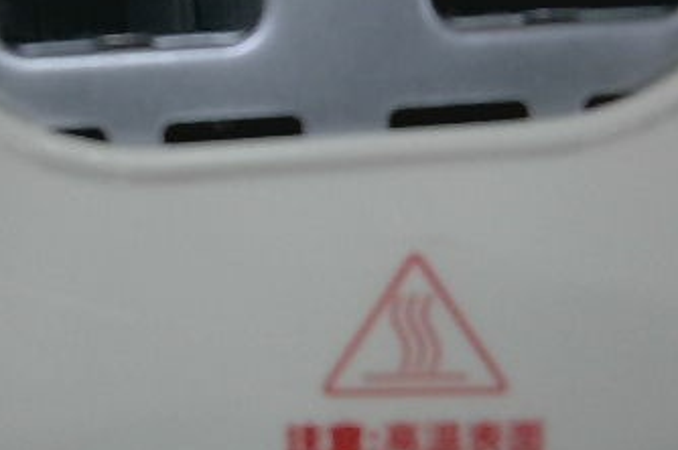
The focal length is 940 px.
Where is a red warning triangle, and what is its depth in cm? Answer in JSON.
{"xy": [413, 323], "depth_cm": 9.0}
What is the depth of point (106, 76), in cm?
9.1
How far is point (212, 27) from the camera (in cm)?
10.3
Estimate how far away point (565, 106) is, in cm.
9.2
